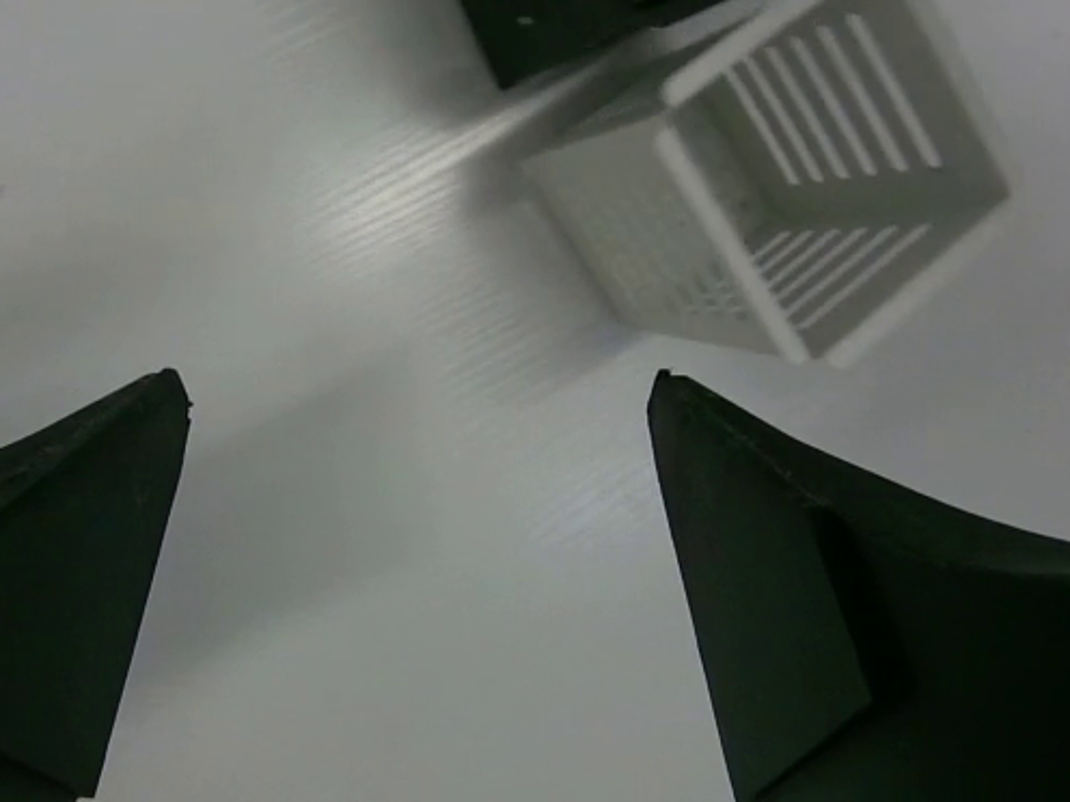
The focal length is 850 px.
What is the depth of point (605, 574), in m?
0.312
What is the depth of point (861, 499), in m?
0.088
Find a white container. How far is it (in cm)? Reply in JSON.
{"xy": [782, 190], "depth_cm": 30.6}
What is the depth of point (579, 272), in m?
0.306
